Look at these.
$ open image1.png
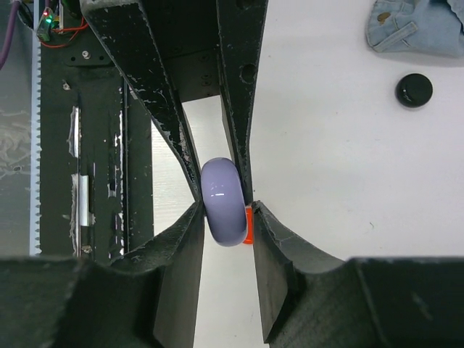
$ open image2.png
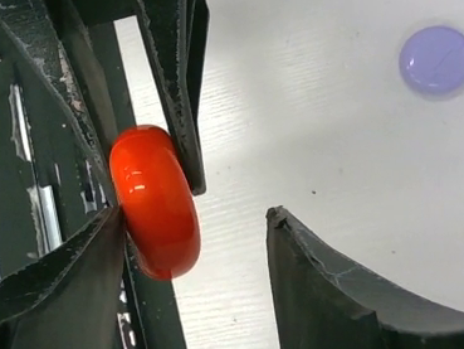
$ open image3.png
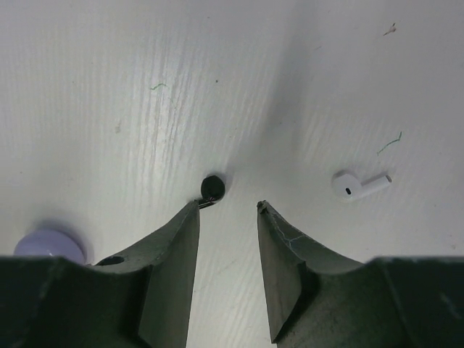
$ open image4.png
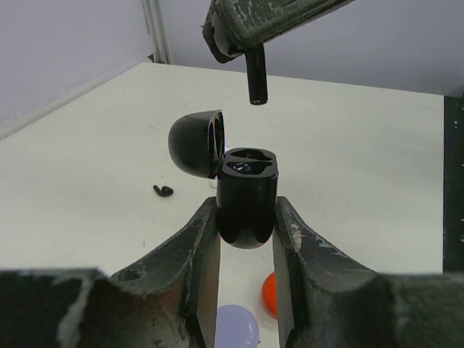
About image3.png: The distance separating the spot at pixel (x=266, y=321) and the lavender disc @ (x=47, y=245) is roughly 17.0 cm.
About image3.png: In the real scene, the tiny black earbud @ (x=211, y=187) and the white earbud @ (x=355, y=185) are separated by 8.5 cm, point to point.
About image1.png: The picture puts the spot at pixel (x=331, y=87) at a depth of 41.1 cm.
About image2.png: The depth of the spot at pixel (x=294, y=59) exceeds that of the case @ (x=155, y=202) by 24.3 cm.
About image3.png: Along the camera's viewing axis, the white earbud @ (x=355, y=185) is 16.3 cm out.
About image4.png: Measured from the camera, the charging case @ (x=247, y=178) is 11.4 cm away.
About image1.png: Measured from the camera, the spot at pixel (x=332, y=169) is 40.2 cm away.
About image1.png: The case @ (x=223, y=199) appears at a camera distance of 14.3 cm.
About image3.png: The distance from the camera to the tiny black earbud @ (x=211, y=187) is 17.8 cm.
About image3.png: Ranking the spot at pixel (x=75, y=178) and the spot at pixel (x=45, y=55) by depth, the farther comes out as the spot at pixel (x=75, y=178).
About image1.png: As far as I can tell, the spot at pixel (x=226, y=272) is 38.8 cm from the camera.
